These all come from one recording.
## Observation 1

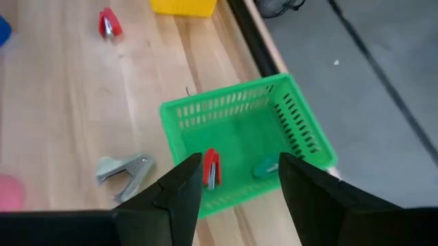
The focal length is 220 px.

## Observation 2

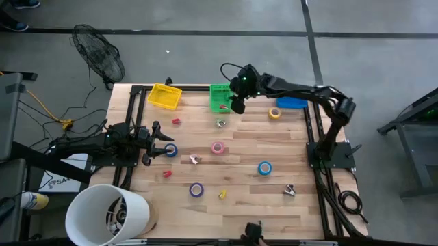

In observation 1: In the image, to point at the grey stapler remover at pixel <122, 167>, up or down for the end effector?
down
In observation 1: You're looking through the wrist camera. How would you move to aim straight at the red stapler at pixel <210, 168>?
left: 0.024 metres; down: 0.073 metres
